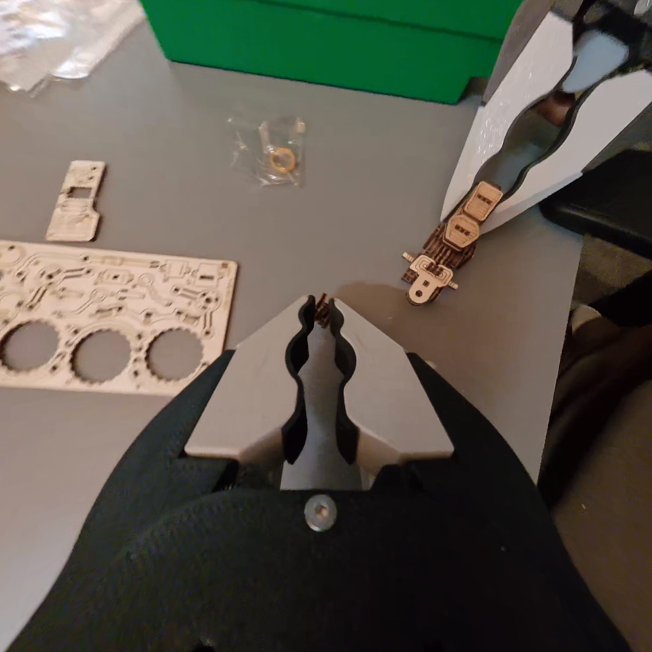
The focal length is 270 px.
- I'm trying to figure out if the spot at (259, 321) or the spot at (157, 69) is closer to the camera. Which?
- Looking at the spot at (259, 321) and the spot at (157, 69), the camera sits closer to the spot at (259, 321).
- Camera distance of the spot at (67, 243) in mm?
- From the viewpoint of this photo, the spot at (67, 243) is 184 millimeters away.
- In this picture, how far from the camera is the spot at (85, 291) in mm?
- The camera's distance to the spot at (85, 291) comes out to 173 millimeters.
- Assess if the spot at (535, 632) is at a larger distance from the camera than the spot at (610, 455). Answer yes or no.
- No
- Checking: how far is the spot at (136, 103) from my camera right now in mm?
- From the lens, the spot at (136, 103) is about 225 millimeters away.
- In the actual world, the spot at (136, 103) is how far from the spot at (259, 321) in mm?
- The straight-line distance between the spot at (136, 103) and the spot at (259, 321) is 218 millimeters.
